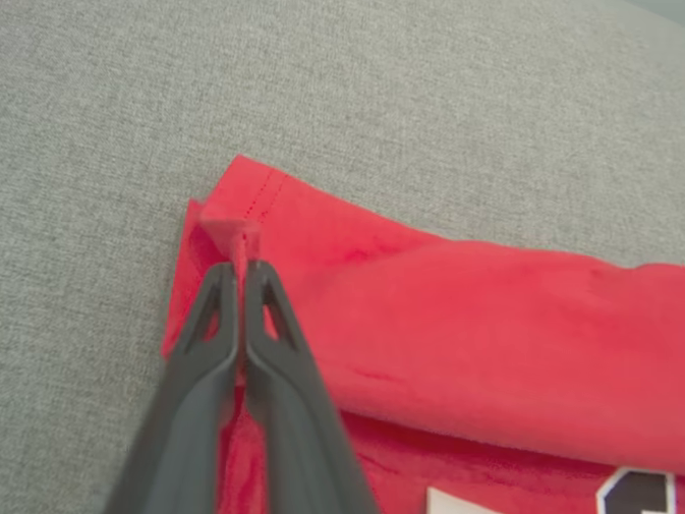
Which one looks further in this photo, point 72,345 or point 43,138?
point 43,138

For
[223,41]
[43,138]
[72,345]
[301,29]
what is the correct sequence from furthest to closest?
[301,29], [223,41], [43,138], [72,345]

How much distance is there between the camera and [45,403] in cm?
12.3

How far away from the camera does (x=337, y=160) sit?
0.195 metres

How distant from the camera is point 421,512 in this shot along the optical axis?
0.482 ft

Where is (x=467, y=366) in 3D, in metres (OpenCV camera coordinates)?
(0.036, 0.033, 0.161)

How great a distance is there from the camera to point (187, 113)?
0.178 meters

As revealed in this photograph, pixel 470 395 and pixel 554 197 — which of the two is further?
pixel 554 197

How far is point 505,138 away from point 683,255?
9.1 centimetres

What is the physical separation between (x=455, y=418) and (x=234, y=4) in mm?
189

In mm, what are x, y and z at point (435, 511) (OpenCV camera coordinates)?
(25, 71, 147)

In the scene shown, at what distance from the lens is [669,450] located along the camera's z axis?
17.8 centimetres

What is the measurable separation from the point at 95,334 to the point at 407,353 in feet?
0.303

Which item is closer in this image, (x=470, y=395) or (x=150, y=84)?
(x=470, y=395)

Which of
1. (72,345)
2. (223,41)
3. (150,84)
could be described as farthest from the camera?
(223,41)

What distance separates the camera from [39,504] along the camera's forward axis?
114 mm

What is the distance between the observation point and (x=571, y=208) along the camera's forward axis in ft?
0.764

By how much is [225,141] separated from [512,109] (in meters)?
0.141

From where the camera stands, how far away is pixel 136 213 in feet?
0.504

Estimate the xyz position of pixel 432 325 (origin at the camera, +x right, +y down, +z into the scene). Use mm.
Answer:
(26, 21, 162)

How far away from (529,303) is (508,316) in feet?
0.035

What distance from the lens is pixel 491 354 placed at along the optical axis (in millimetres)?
166

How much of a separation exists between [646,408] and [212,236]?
149mm
